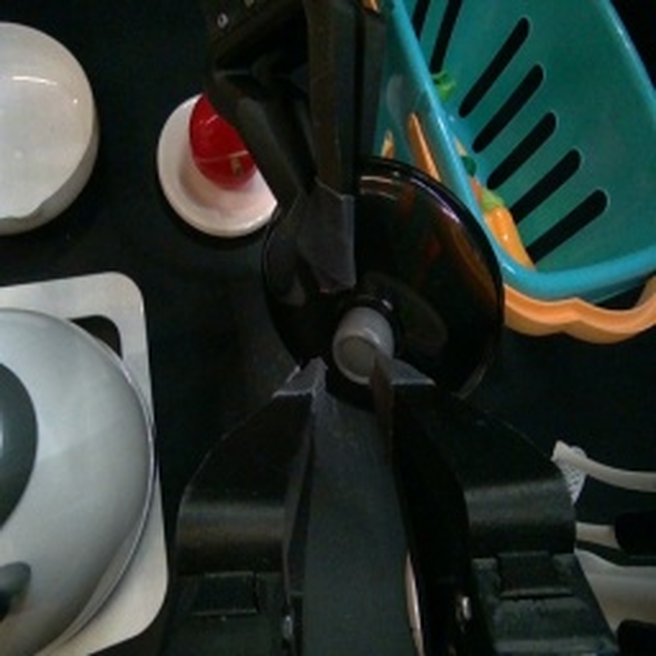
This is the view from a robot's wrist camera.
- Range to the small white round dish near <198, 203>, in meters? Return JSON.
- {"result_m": 0.290}
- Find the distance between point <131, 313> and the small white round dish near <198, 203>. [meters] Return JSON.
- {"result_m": 0.078}
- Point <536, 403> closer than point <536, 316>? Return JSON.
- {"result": false}
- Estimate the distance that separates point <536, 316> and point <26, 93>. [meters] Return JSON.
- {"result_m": 0.348}
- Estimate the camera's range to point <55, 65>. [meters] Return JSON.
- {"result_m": 0.284}
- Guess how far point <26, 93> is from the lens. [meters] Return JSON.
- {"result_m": 0.280}
